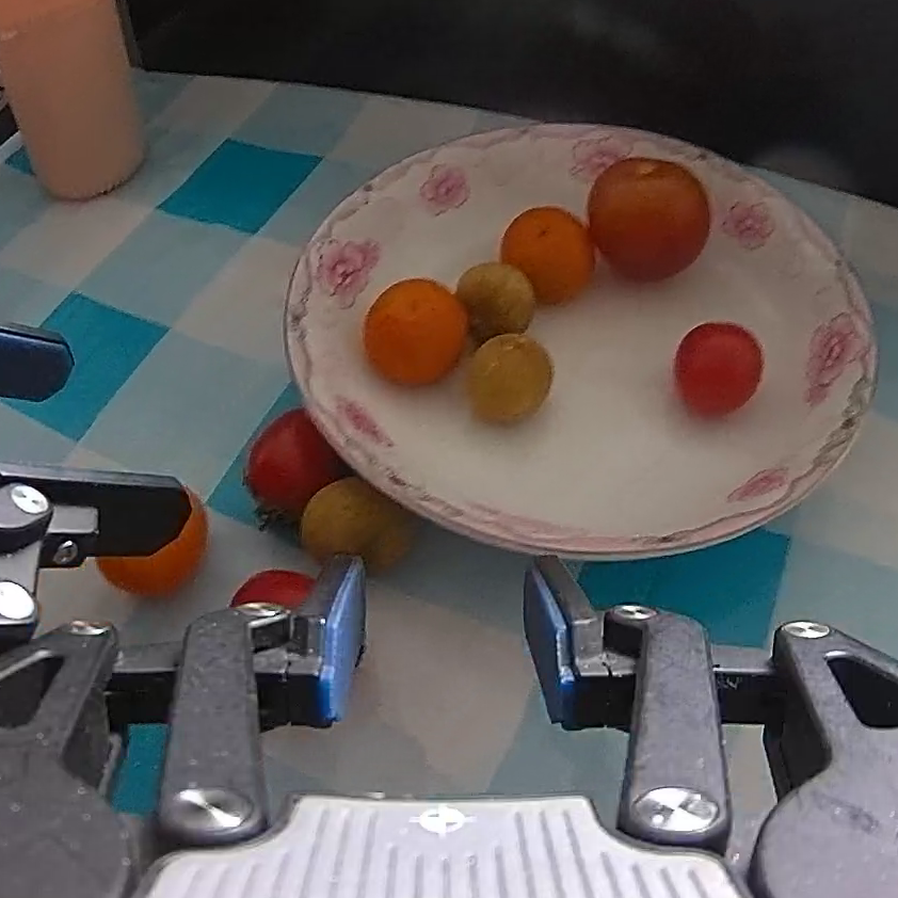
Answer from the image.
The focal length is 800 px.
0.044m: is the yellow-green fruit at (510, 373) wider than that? no
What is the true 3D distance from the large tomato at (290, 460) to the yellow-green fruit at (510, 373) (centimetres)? ~6.7cm
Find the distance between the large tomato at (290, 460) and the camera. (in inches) ~8.5in
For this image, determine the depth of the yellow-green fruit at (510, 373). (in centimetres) ~22.6cm
